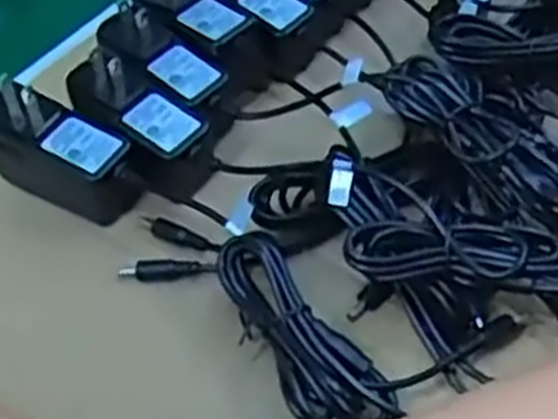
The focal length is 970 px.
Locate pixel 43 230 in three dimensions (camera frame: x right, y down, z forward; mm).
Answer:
(-108, 9, 452)

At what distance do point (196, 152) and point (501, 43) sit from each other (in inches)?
6.02

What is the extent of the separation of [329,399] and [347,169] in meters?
0.095

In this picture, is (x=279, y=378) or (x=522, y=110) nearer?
(x=279, y=378)

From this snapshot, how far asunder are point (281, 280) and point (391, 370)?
57mm

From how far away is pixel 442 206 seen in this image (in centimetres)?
41.1

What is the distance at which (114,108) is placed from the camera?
17.14 inches

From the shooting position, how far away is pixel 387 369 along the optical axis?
1.271ft

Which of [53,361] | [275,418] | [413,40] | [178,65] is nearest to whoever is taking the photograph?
[275,418]

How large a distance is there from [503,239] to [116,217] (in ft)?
0.582

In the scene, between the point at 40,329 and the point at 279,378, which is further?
the point at 40,329

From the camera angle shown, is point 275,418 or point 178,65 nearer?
point 275,418

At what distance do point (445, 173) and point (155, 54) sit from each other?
0.489 ft

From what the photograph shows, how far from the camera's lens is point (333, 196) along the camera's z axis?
403mm

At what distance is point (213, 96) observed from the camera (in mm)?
450

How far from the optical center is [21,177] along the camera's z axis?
450 millimetres

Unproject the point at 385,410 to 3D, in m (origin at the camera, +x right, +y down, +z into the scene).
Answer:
(0.040, 0.075, 0.363)

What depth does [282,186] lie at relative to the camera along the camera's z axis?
42.5 cm

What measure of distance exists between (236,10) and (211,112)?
5.8cm

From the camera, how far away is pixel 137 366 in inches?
15.92

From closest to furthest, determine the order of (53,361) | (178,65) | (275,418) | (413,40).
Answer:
(275,418), (53,361), (178,65), (413,40)

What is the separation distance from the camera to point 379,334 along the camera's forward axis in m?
0.396

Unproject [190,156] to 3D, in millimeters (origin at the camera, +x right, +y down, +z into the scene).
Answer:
(-39, -24, 431)
